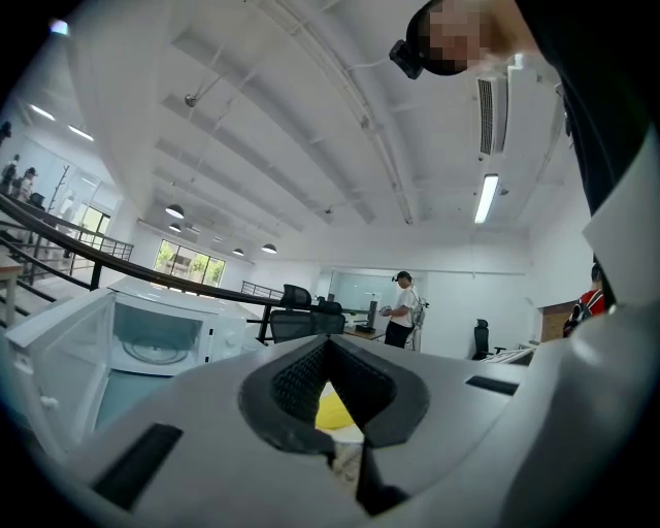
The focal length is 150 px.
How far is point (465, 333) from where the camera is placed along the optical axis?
241.3 centimetres

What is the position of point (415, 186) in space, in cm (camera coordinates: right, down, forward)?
(172.6, -149.3, 272.1)

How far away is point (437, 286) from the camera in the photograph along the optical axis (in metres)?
3.06

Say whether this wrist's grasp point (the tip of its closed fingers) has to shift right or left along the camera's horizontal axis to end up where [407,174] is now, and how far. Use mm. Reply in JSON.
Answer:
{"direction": "right", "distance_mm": 1421}

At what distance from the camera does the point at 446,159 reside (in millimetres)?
1950

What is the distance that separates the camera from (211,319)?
0.43 meters

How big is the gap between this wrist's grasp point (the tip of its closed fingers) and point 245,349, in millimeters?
893

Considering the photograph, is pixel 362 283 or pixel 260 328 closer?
pixel 260 328

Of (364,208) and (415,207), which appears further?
(364,208)

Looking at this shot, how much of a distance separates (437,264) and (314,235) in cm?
398.2

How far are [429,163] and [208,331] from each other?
3.36m

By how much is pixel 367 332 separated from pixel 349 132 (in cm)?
320.8

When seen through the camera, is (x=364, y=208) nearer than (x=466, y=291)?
No

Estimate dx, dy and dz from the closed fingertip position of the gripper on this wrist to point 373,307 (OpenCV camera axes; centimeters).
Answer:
(109.4, 110.9, 354.1)

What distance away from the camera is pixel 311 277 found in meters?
5.38

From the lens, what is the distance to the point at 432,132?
1634 millimetres

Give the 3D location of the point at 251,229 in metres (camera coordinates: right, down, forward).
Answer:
(-3.052, -1.223, 5.703)

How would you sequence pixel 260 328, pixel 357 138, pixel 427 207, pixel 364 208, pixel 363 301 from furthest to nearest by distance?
pixel 363 301
pixel 364 208
pixel 427 207
pixel 357 138
pixel 260 328

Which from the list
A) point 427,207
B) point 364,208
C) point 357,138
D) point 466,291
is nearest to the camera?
point 357,138

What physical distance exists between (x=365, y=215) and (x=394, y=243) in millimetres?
1098

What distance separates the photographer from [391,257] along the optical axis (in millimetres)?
3856

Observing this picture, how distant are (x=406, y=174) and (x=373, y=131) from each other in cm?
107.6

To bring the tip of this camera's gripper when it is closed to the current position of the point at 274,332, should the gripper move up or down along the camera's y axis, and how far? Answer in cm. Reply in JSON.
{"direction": "down", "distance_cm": 45.7}

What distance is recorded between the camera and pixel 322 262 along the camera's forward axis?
4996 mm

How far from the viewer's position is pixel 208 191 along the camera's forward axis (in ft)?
12.93

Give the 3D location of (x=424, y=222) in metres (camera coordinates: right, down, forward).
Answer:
(2.475, -0.994, 3.619)

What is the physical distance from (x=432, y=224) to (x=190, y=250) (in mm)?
7796
